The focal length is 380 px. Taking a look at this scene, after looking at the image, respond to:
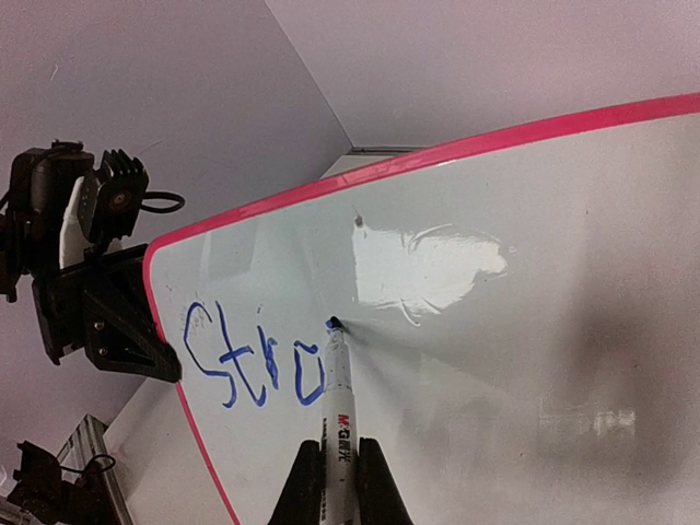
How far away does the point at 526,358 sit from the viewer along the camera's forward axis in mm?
107

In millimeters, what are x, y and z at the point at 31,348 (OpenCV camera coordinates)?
(-494, 136, 448)

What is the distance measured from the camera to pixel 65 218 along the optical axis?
0.19 metres

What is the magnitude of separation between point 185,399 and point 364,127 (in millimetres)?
646

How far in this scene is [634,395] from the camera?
0.295 feet

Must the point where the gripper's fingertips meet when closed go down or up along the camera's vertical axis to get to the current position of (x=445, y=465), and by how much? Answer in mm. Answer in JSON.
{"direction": "down", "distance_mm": 27}

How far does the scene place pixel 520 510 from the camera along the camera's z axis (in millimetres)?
115

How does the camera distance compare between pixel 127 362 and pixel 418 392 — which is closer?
pixel 418 392

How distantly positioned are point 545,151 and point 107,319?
23.6 cm

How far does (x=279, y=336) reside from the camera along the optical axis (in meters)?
0.15

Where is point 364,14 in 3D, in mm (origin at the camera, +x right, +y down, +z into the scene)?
(35, -383, 496)

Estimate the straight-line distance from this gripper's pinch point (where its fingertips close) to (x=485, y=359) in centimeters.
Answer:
5.3

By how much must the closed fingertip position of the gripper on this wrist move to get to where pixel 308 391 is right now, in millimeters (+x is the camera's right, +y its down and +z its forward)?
(-16, 3, 59)

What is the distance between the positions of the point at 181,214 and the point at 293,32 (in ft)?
1.30

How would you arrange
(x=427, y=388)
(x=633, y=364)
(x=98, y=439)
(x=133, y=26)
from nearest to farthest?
1. (x=633, y=364)
2. (x=427, y=388)
3. (x=133, y=26)
4. (x=98, y=439)

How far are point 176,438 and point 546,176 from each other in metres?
0.52

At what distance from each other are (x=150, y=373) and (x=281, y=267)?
5.06 inches

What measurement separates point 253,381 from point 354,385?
0.182 ft

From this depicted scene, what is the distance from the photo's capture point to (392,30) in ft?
1.61

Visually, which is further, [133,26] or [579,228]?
[133,26]

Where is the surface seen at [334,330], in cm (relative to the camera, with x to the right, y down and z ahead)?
(-0.3, 2.5, 13.8)

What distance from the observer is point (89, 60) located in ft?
1.40

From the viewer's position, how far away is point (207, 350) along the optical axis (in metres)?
0.18

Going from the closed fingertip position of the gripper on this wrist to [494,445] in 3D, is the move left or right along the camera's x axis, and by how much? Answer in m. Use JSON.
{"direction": "right", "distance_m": 0.052}

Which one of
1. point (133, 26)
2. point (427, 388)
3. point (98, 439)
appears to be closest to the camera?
point (427, 388)

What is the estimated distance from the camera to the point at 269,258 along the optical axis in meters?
0.15

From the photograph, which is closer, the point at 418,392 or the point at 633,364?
the point at 633,364
